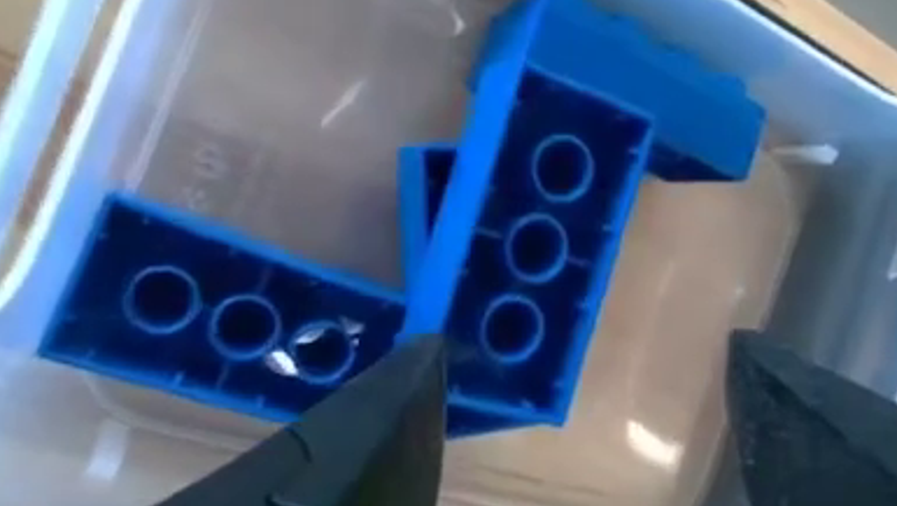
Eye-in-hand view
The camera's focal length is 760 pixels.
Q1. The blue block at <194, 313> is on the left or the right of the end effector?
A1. Left.

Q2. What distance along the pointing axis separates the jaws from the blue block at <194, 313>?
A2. 0.031 m.

